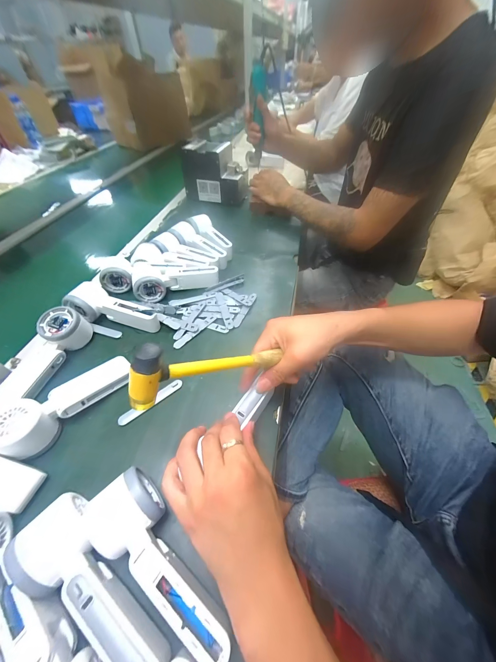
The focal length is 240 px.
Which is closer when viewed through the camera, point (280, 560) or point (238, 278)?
point (280, 560)

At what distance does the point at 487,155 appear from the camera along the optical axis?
1480 millimetres

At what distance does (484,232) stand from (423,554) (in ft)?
5.71

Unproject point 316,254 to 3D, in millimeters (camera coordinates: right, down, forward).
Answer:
(261, -289, 914)

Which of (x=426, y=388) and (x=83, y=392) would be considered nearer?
(x=83, y=392)

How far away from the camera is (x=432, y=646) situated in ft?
0.89

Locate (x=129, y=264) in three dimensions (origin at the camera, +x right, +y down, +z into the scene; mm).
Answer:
(-244, -136, 498)

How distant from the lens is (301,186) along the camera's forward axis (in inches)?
38.16

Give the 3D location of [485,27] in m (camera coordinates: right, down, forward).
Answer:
(0.389, -0.497, 0.395)

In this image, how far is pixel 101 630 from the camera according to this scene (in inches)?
7.33

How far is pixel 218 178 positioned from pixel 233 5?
1.27 m

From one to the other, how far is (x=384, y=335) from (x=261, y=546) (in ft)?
0.89

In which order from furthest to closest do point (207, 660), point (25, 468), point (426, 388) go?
point (426, 388) > point (25, 468) > point (207, 660)

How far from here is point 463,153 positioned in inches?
21.33

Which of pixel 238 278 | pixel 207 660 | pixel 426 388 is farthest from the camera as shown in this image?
pixel 238 278

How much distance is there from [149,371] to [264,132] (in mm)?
790

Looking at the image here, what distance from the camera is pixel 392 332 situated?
322mm

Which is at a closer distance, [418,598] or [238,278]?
[418,598]

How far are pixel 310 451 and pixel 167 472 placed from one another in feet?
0.84

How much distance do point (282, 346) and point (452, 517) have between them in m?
0.34

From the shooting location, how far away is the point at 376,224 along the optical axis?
0.53m

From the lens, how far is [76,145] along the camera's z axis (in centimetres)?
119.2

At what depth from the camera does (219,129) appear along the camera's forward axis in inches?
60.62
